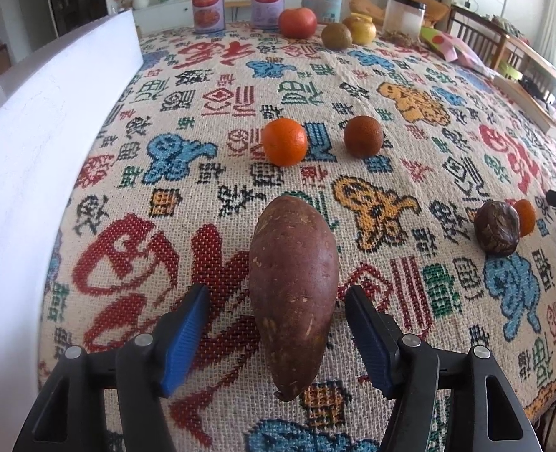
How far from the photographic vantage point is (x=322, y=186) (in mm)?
167

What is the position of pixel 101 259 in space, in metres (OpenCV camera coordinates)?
(-0.109, 0.021, 0.132)

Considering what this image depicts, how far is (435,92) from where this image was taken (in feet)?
0.909

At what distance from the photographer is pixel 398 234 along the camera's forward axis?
0.488 feet

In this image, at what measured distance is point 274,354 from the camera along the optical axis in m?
0.085

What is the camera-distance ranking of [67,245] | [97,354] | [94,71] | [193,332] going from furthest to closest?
[94,71], [67,245], [193,332], [97,354]

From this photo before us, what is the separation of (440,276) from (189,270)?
146 mm

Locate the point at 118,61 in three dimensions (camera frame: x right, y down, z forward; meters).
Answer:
(-0.193, -0.199, 0.221)

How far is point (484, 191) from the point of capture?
0.175 m

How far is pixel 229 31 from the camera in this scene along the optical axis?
1.236 feet

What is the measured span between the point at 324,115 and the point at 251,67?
135mm

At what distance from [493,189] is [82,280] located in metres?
0.334

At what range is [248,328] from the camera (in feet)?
0.384

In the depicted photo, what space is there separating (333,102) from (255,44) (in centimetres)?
21.2

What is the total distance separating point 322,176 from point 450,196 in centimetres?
10.5

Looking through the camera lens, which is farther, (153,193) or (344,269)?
(153,193)

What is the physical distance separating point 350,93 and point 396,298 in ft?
0.707

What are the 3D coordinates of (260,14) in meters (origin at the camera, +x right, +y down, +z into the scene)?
(-0.031, -0.392, 0.361)

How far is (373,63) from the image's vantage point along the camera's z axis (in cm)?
30.8

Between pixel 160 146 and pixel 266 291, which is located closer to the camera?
pixel 266 291

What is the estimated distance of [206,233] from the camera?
14.6cm

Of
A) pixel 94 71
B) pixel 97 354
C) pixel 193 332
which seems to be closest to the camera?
pixel 97 354

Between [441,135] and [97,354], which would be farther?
[441,135]
